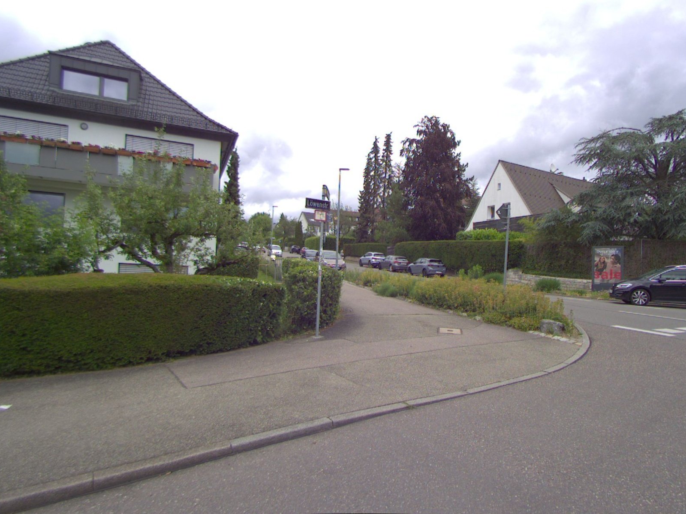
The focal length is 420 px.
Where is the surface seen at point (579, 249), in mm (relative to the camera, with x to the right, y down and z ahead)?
(14498, -477, 25149)

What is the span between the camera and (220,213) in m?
10.3

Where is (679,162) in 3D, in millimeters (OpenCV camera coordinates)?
(20843, -5615, 25200)

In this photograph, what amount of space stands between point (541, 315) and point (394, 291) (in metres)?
7.68

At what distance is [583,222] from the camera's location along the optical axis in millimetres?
24203

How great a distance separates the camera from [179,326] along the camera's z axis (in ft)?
21.8

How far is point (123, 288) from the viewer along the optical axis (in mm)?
6184

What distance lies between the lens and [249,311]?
750 centimetres

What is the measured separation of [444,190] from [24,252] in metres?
51.9

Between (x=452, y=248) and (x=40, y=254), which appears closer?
(x=40, y=254)

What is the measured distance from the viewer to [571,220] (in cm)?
2536

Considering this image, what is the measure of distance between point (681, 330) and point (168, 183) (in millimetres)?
12448

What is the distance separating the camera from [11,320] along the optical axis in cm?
563

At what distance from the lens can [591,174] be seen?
2968cm

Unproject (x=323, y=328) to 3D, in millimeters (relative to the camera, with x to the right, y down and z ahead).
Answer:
(-398, 1423, 8733)

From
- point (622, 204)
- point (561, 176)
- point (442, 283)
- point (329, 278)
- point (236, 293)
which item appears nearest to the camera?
point (236, 293)

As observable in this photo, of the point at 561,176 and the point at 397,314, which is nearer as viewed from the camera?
the point at 397,314

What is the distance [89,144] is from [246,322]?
13.8 meters

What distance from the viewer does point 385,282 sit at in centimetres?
1715

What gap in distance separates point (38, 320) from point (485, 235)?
32399 mm

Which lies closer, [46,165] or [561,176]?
[46,165]

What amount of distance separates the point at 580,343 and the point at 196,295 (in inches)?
269

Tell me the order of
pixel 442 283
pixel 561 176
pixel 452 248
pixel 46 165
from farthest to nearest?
pixel 561 176 → pixel 452 248 → pixel 46 165 → pixel 442 283
